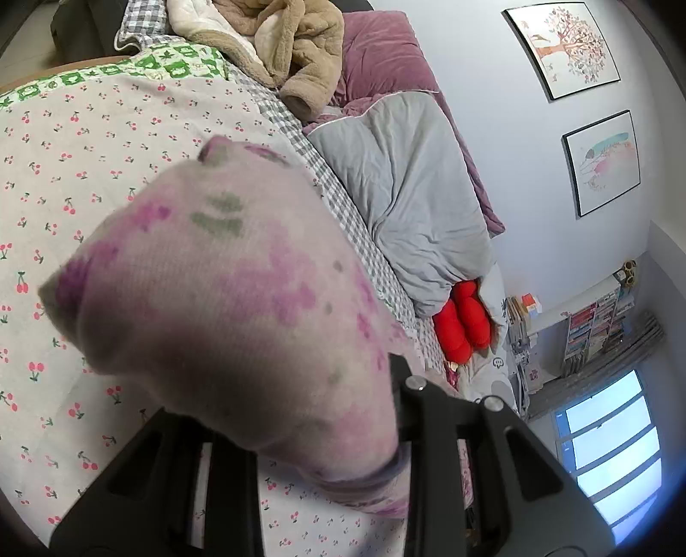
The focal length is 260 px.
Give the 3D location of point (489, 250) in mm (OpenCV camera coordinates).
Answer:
(657, -88, 961)

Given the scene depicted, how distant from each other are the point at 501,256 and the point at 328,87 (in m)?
1.206

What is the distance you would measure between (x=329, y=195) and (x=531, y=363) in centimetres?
257.5

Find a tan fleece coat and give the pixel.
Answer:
(291,47)

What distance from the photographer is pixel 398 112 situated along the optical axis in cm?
69.6

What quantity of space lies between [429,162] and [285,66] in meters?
0.513

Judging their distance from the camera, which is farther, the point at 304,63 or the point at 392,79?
the point at 392,79

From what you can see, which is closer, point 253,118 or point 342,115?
point 253,118

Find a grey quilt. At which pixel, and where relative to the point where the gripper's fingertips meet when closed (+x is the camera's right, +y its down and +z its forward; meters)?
[407, 184], offset (0.221, -0.290, 0.595)

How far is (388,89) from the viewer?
2.337ft

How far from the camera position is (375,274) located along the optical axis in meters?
0.609

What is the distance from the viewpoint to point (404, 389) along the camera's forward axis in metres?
0.078

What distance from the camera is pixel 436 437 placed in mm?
55

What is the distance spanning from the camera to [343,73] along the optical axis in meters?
0.697

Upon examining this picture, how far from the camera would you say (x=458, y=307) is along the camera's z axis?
1022mm

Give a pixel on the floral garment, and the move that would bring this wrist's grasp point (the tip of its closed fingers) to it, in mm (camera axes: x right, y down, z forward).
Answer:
(239, 300), offset (-17, -29, -82)

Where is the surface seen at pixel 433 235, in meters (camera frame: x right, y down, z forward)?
(0.349, -0.124, 0.860)

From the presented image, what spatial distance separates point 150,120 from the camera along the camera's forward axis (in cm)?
24.1

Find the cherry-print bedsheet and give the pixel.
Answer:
[64, 192]

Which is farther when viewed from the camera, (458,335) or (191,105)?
(458,335)

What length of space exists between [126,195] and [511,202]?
1399mm
